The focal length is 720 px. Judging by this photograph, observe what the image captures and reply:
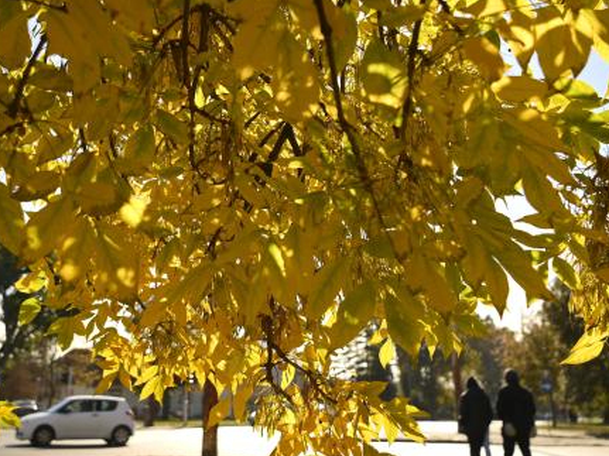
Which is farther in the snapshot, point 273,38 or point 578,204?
point 578,204

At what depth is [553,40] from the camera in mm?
1319

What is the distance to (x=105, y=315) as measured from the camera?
2879mm

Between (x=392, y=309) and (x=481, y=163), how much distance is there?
42 centimetres

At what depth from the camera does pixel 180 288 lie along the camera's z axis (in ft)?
5.31

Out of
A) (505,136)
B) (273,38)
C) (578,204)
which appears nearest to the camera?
(273,38)

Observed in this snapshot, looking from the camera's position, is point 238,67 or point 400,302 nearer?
point 238,67

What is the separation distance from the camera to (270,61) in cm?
123

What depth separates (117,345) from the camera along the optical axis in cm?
325

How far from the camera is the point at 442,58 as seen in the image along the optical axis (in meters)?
1.89

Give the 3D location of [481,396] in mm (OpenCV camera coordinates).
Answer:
(2763, 2640, 11695)

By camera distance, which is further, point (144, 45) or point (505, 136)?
point (144, 45)

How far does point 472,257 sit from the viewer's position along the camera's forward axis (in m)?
1.40

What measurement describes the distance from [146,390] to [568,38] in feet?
8.76

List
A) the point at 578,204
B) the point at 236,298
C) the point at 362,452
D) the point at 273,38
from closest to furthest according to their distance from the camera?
the point at 273,38
the point at 236,298
the point at 578,204
the point at 362,452

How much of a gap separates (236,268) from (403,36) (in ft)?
3.93

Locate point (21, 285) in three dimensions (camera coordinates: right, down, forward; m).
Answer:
(-1.29, 0.26, 3.22)

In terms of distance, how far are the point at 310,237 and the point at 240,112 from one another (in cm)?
55

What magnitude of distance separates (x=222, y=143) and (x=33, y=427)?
2277 cm

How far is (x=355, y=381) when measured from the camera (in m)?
3.12

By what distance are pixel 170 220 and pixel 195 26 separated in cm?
64

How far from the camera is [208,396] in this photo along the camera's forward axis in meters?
10.9

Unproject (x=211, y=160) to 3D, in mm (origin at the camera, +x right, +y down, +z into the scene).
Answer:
(-290, -210, 2219)
